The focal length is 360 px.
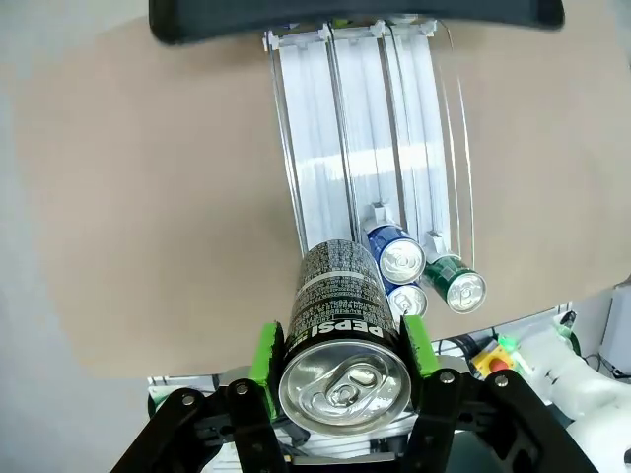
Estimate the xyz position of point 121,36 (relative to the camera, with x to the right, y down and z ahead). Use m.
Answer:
(-0.298, -0.316, 0.431)

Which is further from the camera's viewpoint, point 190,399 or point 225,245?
point 225,245

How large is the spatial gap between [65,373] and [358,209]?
6.675ft

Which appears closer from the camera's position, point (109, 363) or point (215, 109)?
point (215, 109)

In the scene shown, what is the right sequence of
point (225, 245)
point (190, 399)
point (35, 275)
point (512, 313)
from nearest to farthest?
1. point (190, 399)
2. point (225, 245)
3. point (512, 313)
4. point (35, 275)

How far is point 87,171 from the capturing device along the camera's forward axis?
482 mm

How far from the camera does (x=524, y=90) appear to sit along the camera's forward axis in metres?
0.466

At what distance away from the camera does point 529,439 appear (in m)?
0.073

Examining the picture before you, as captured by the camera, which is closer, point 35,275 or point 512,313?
point 512,313

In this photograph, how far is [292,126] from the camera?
46.8 cm

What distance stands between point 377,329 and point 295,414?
0.044 metres

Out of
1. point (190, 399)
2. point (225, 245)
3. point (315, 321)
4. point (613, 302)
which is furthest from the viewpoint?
point (613, 302)

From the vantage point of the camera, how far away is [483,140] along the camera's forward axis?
486 millimetres

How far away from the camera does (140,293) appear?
533mm

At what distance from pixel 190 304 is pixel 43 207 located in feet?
1.053

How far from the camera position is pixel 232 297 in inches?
21.15

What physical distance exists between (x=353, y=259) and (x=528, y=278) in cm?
50.5

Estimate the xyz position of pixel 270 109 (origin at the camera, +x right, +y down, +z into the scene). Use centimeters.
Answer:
(-6.1, -18.2, 47.1)

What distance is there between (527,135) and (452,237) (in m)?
0.213

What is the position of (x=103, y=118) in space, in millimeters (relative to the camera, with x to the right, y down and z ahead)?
(-327, -189, 463)

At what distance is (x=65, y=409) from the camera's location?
1.686 metres

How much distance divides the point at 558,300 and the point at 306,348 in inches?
25.32

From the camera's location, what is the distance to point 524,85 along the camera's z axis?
0.464m
